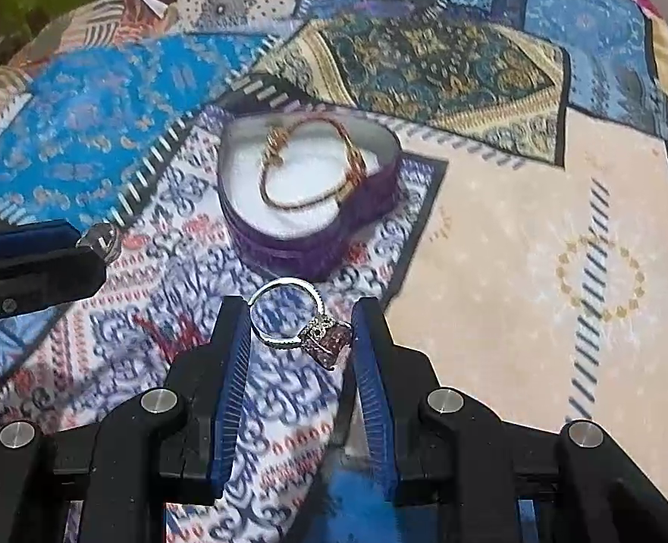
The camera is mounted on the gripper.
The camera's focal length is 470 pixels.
Is the spot at pixel (290,177) more remote from the camera than the spot at pixel (336,4)? (Y/N)
Answer:
N
For this image, is the camera closer to the spot at pixel (440,253) or not, when compared with the spot at pixel (306,318)? (Y/N)
Answer:
N
What is the direct line distance between the spot at pixel (381,84) and the spot at pixel (461,38)?
Answer:
8.8 cm
What's the depth to the spot at pixel (461,38)?
Answer:
33.5 cm
Depth to the spot at pixel (381,84), please.
Answer:
32.0 cm
From where this photo was taken, how far away is the spot at pixel (553,210)?
Answer:
25.2 cm
